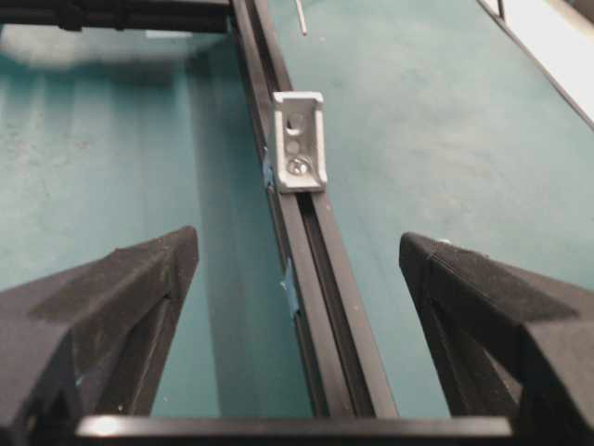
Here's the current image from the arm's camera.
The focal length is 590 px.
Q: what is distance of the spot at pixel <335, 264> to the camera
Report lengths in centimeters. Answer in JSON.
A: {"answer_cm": 20}
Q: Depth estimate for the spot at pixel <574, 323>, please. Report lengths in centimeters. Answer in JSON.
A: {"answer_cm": 9}
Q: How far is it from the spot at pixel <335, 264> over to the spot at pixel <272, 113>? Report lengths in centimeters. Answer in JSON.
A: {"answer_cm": 7}
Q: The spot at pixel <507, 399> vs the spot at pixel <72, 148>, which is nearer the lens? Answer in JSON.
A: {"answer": "spot at pixel <507, 399>"}
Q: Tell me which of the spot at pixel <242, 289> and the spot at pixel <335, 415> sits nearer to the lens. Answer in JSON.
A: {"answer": "spot at pixel <335, 415>"}
